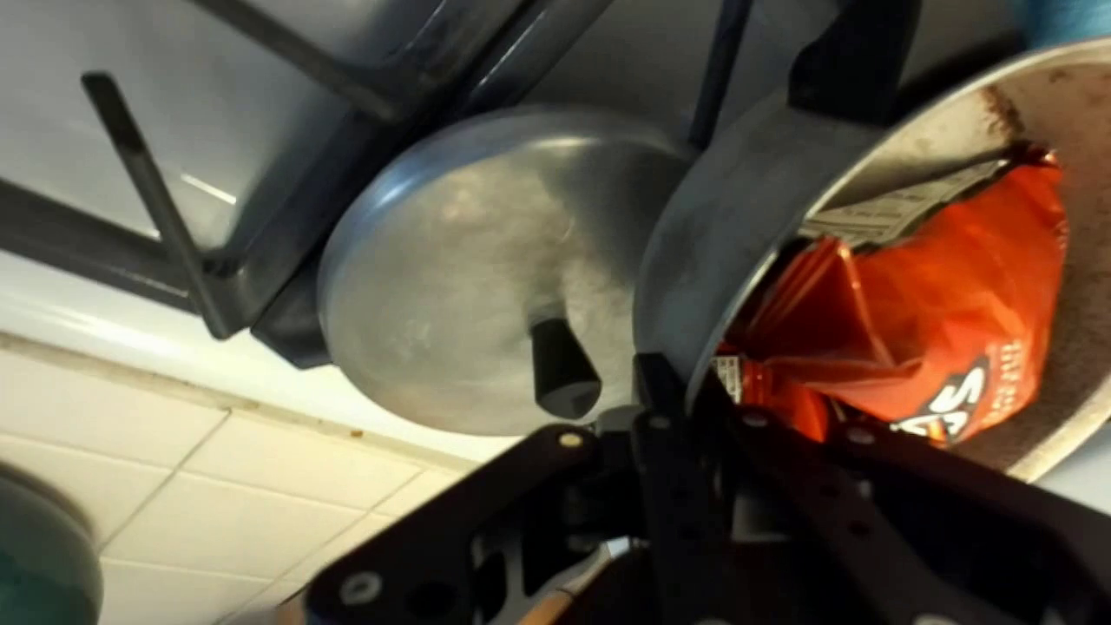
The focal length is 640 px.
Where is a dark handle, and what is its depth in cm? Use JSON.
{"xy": [565, 376], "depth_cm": 20.3}
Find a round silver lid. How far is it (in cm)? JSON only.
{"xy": [488, 241], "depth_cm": 19.5}
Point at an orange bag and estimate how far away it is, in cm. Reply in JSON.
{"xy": [900, 326], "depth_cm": 14.7}
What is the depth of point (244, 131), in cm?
22.4
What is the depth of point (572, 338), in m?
0.216
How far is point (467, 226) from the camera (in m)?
0.190
